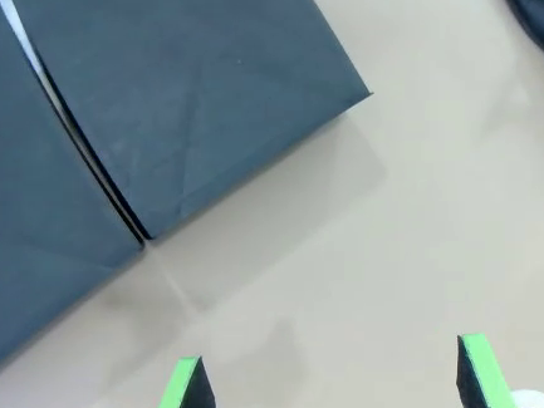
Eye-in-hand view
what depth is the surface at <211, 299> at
37 centimeters

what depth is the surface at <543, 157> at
46 centimeters

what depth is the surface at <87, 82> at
31 centimeters

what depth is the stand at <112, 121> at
31 centimeters

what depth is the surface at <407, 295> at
40 centimeters

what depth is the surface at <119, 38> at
31 centimeters

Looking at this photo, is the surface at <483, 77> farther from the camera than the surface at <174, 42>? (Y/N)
Y

